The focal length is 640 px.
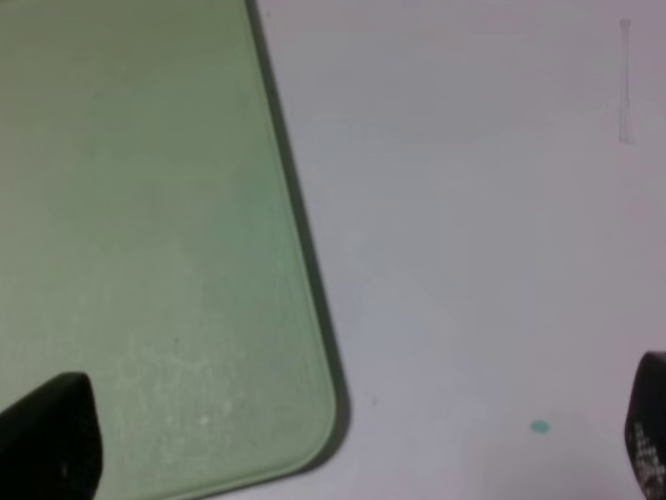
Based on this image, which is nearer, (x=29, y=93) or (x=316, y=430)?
(x=316, y=430)

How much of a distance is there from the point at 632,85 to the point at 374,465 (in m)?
0.27

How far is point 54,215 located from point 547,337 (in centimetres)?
30.4

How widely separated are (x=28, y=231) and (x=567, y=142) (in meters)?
0.33

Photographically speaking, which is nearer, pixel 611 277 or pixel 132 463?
pixel 132 463

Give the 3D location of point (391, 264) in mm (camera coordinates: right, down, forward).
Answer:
(34, 9, 368)

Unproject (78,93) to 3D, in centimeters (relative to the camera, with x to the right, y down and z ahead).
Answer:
(-17.1, -10.5, 43.5)

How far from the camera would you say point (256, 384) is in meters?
0.35

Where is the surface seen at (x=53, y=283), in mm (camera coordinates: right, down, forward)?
(-169, 20, 390)

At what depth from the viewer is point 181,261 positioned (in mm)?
383

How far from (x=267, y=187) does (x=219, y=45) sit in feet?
0.37

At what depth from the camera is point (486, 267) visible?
35.9cm

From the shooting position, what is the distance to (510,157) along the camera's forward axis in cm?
37.8

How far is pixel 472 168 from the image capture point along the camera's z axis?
37.9 centimetres

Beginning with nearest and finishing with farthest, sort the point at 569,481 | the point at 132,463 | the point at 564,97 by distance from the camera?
the point at 132,463 < the point at 569,481 < the point at 564,97

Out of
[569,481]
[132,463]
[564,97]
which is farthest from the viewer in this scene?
[564,97]

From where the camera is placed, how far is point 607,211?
358 mm

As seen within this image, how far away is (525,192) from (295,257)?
5.46 inches

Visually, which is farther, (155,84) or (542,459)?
(155,84)

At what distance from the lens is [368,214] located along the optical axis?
1.250ft

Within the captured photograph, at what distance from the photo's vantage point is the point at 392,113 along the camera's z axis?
0.40 m

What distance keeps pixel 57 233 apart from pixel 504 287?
27.2cm

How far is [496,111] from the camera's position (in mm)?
389
